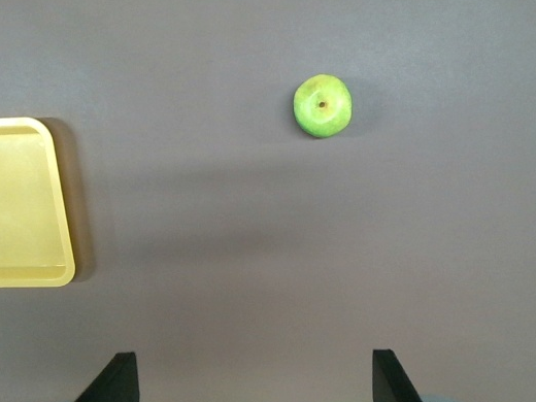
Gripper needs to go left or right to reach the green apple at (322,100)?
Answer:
Right, as far as I can tell.
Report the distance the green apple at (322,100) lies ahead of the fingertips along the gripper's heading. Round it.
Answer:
Around 0.36 metres to go.
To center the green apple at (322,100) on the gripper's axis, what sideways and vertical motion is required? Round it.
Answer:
Go 0.06 metres right and 0.16 metres up.
